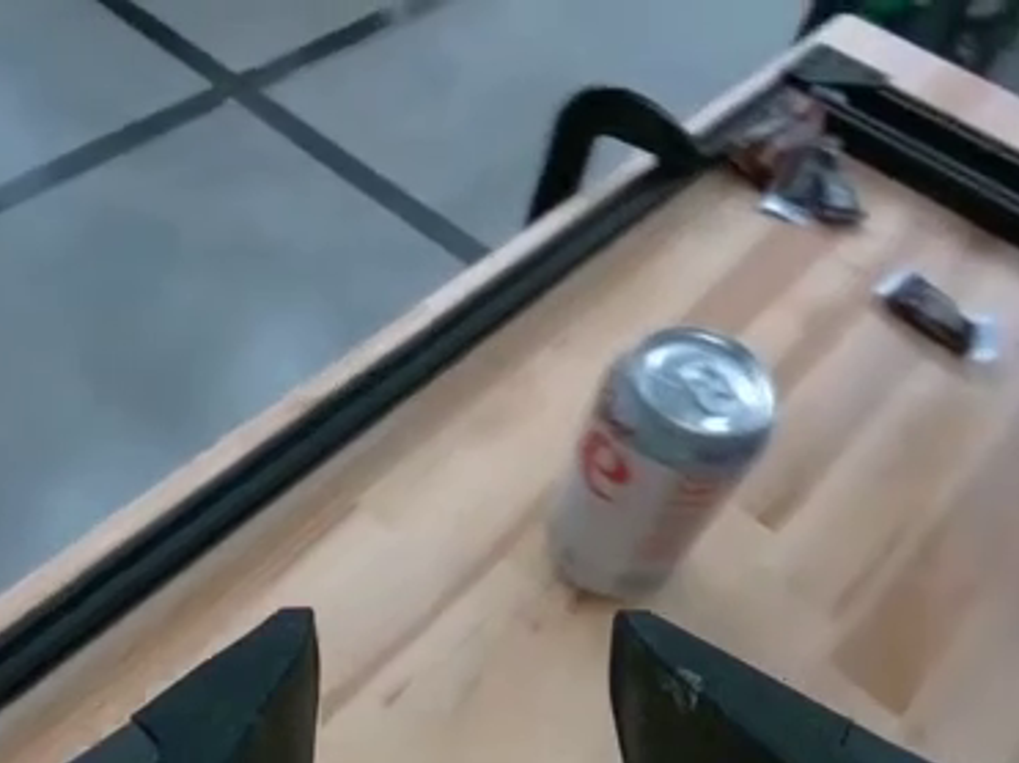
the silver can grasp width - 62 mm
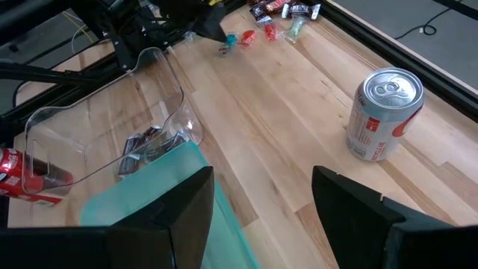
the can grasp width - 67 mm
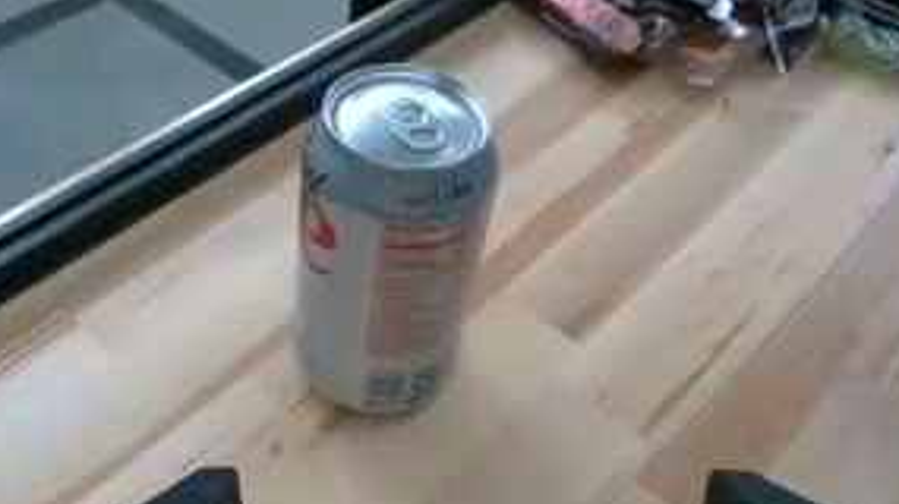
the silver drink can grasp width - 61 mm
